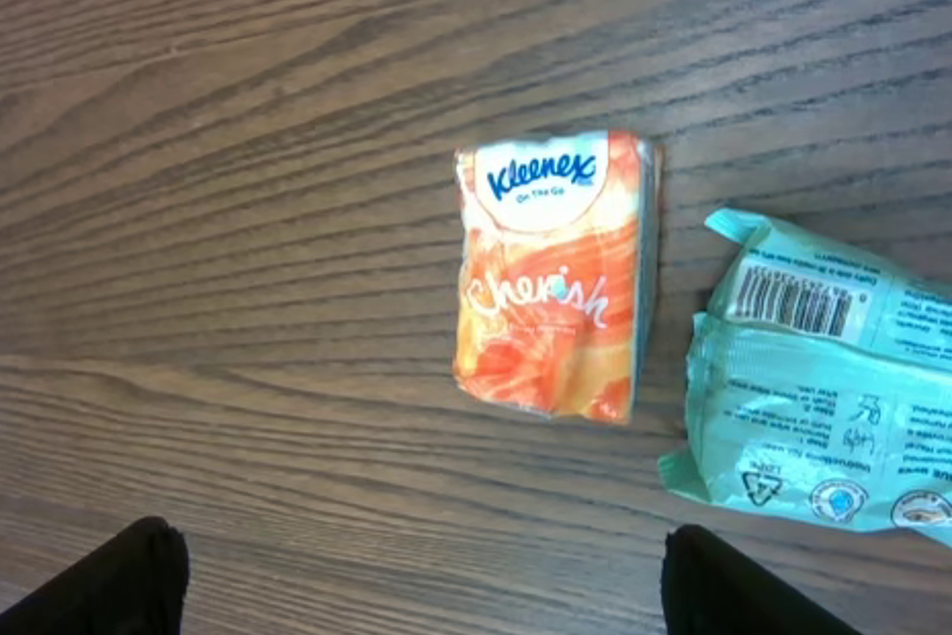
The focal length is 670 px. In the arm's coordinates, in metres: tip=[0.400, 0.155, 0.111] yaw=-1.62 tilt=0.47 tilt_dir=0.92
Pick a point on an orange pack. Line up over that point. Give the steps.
Orange pack: at (551, 283)
Spot straight below the gripper: (572, 388)
Offset right in the picture: about -0.006 m
Offset up in the picture: about 0.028 m
Picture right, in the arm's axes = (cos(yaw), sin(yaw)) = (cos(-1.62), sin(-1.62)) = (-0.049, -0.999)
Picture up, in the arm's axes = (-sin(yaw), cos(yaw)) = (0.999, -0.049)
Move = offset right * picture right + offset up * picture up = -0.006 * (-0.049, -0.999) + 0.028 * (0.999, -0.049) = (0.028, 0.005) m
Target = tip + move = (0.400, 0.155) + (0.028, 0.005) = (0.428, 0.160) m
Length of the move = sqrt(0.028^2 + 0.005^2) = 0.028 m
Lined up before moving (within 0.02 m)? 0.028 >= 0.02, so no
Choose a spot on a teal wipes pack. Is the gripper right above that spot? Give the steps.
Teal wipes pack: at (905, 429)
Spot straight below the gripper: (572, 388)
Offset right in the picture: about 0.077 m
Offset up in the picture: about -0.002 m
Picture right, in the arm's axes = (cos(yaw), sin(yaw)) = (cos(-1.62), sin(-1.62)) = (-0.049, -0.999)
Picture up, in the arm's axes = (-sin(yaw), cos(yaw)) = (0.999, -0.049)
Move = offset right * picture right + offset up * picture up = 0.077 * (-0.049, -0.999) + (-0.002) * (0.999, -0.049) = (-0.006, -0.077) m
Target = tip + move = (0.400, 0.155) + (-0.006, -0.077) = (0.394, 0.078) m
Length of the move = sqrt((-0.006)^2 + (-0.077)^2) = 0.077 m
Lined up (within 0.02 m)? 0.077 >= 0.02, so no
